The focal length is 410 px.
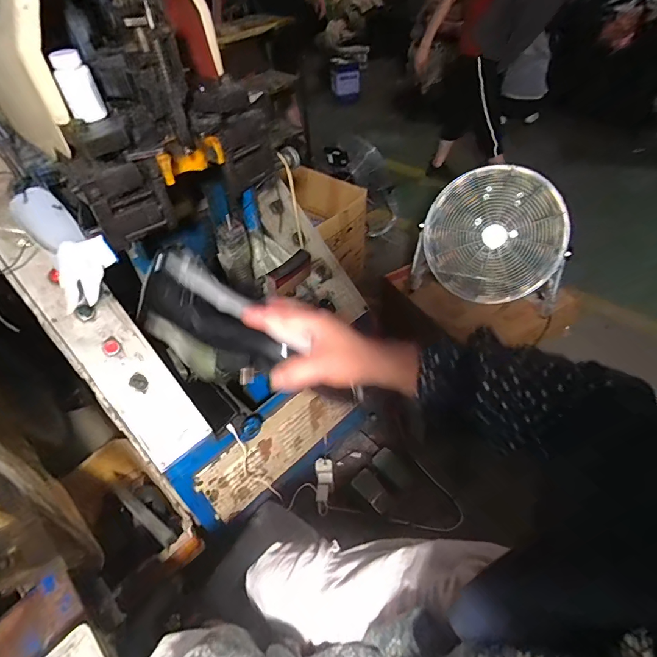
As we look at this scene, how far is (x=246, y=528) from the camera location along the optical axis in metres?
1.199

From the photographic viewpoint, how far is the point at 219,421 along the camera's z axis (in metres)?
0.905

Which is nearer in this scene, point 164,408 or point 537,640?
point 537,640

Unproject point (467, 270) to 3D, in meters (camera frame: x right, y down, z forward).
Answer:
(0.556, -0.230, 1.621)

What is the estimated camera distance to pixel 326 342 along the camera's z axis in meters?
0.425

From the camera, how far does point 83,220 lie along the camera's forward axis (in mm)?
781

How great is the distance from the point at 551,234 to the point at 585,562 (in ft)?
4.589

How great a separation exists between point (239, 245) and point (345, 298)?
16.58 inches

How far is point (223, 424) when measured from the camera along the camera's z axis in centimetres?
91.4

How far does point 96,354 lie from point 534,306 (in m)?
1.575

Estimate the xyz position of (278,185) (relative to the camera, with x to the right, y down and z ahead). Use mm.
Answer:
(-132, -380, 1080)

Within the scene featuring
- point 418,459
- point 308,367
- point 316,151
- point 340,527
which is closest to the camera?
point 308,367

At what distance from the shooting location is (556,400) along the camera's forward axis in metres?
0.396

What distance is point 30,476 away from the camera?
629mm

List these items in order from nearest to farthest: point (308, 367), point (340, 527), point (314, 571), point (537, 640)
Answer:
point (537, 640)
point (308, 367)
point (314, 571)
point (340, 527)

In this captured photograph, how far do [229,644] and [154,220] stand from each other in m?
0.651

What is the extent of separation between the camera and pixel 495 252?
1553mm

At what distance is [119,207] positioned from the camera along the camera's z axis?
0.672 metres

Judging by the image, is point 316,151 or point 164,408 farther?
point 316,151

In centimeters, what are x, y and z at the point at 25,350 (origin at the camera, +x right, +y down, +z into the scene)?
(-94.3, 6.9, 126.6)

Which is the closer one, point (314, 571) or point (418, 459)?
point (314, 571)

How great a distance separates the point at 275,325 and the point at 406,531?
1161 mm

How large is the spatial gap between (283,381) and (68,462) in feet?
3.944
